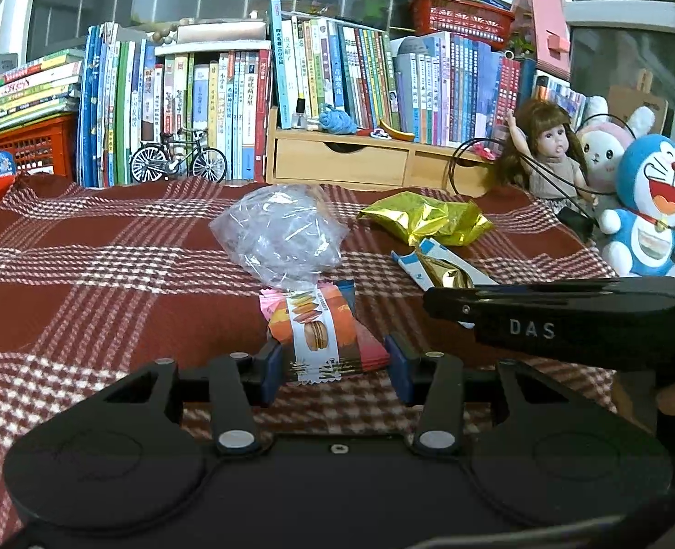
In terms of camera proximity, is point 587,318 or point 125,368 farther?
point 125,368

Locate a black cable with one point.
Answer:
(450, 169)

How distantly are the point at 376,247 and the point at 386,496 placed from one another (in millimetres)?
328

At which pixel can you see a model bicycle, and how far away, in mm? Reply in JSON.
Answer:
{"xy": [176, 161], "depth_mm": 520}

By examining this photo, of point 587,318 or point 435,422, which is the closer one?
point 435,422

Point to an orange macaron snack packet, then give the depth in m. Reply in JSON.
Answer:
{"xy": [314, 331], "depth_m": 0.145}

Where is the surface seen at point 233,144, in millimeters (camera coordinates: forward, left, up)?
(543, 180, 223)

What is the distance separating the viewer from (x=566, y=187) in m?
0.511

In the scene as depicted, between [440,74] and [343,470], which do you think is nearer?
[343,470]

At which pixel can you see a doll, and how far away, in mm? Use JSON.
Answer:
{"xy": [543, 152], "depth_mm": 503}

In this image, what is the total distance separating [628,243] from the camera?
1.282ft

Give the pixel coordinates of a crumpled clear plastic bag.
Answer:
(277, 239)

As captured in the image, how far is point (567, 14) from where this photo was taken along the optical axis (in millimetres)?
544

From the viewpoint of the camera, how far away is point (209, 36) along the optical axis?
0.451 metres

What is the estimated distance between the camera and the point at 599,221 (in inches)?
16.38

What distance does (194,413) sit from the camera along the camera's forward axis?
16.2 cm

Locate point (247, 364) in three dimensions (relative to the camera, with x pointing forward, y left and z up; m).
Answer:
(0.104, 0.028, -0.029)

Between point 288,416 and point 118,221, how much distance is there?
1.065ft

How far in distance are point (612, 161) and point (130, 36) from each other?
3.002 ft

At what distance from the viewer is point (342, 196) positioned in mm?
506

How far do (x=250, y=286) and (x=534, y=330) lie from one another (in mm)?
219

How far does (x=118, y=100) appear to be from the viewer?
0.445 metres

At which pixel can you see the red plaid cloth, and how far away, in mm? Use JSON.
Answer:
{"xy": [89, 289], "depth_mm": 233}
